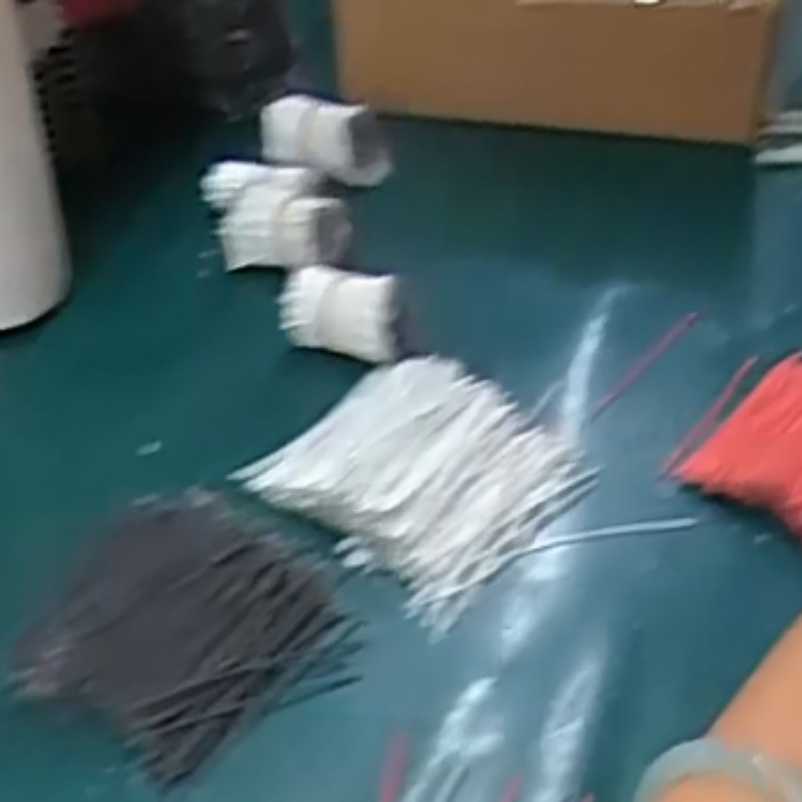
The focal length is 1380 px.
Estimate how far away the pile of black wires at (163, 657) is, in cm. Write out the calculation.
Opposite edges: (106, 520), (346, 684)
Physical span ≈ 10.0 cm
Apparent span = √((346 - 106)² + (684 - 520)²) = 291 px
Depth = focal length · physical span / apparent span = 1380 · 10.0 / 291 = 47.4 cm
